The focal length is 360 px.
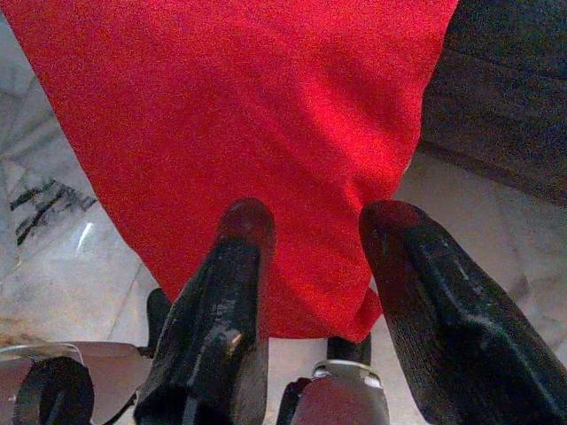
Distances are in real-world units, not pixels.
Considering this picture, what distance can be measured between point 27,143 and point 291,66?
2.691 ft

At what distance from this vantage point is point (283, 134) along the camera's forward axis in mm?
203

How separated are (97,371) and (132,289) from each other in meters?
0.30

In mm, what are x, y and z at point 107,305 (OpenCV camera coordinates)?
(-332, 187, 668)

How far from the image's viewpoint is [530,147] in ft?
0.88

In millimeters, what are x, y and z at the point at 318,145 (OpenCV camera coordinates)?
(19, -34, 199)

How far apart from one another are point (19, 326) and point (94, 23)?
0.71 meters

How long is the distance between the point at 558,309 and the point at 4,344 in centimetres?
99.2

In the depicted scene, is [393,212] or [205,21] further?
[205,21]

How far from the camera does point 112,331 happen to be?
2.156 feet

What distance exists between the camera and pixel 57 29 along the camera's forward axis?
251mm

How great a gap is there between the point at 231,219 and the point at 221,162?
164mm

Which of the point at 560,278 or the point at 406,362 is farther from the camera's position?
the point at 560,278

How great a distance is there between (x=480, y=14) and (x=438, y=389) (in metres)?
0.21

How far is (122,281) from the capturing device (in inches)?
26.36

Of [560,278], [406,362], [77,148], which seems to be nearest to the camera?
[406,362]

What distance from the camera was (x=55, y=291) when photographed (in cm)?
69.7

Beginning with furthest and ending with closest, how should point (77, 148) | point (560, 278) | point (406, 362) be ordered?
point (560, 278)
point (77, 148)
point (406, 362)

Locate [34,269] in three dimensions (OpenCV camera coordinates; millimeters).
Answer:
(-503, 129, 715)

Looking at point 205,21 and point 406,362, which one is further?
point 205,21

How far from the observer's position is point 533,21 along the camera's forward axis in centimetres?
19.3

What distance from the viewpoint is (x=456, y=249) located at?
0.225ft

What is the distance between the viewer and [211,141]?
0.23 meters
